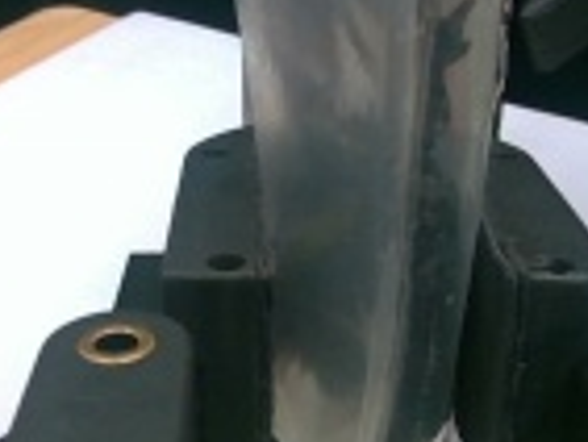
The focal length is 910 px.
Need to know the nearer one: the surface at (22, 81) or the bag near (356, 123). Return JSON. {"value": "bag near (356, 123)"}
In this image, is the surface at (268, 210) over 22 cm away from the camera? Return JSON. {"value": false}
